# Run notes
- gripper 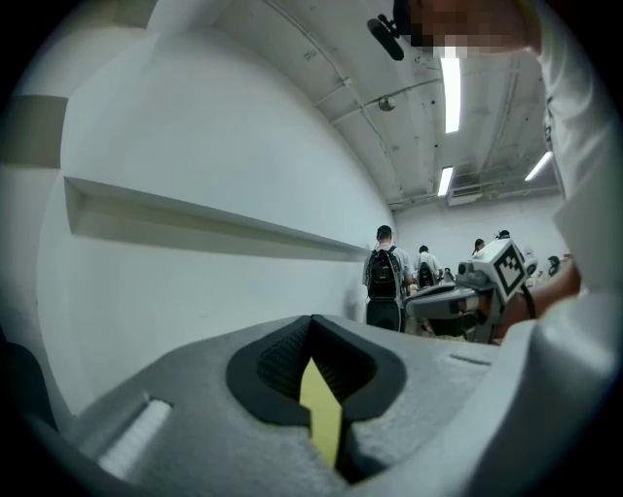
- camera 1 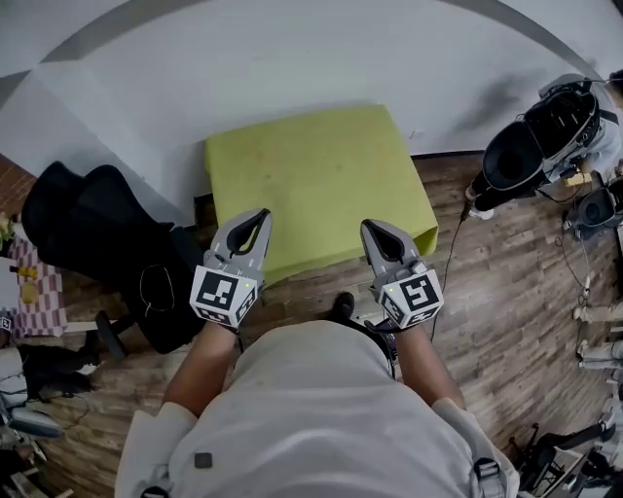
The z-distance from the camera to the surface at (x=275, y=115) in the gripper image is 31.1 in.
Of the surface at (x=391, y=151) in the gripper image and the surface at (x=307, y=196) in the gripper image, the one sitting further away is the surface at (x=391, y=151) in the gripper image.
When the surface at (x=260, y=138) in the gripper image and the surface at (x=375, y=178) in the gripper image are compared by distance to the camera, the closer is the surface at (x=260, y=138) in the gripper image.
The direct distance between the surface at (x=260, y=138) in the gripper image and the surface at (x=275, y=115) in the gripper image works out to 12.7 in.
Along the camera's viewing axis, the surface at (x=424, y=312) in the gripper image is 6.4 in out.
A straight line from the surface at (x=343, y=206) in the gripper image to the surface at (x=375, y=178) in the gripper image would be 78.1 in long.
